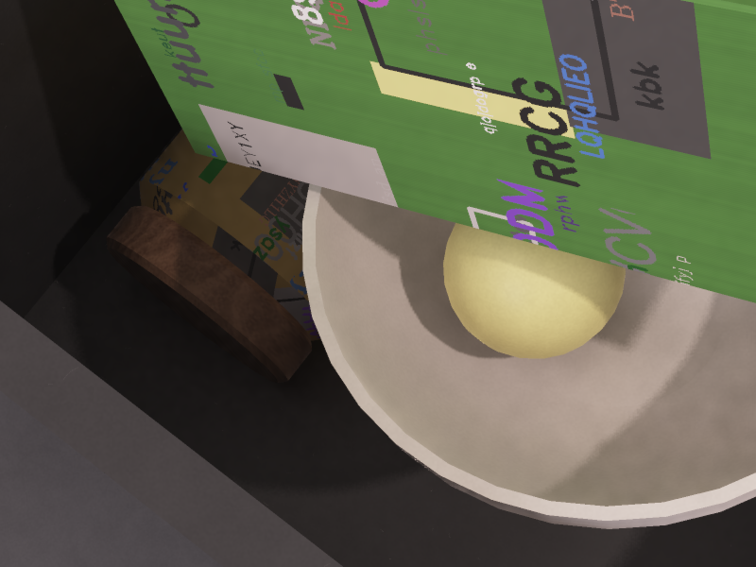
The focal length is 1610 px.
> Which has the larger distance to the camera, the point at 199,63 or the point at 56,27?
the point at 56,27
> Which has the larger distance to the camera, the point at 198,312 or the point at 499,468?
the point at 198,312
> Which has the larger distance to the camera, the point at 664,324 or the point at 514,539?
the point at 514,539
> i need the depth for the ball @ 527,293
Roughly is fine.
about 36 centimetres
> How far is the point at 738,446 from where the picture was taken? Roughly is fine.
about 37 centimetres
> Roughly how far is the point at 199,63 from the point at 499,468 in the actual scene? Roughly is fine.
about 11 centimetres
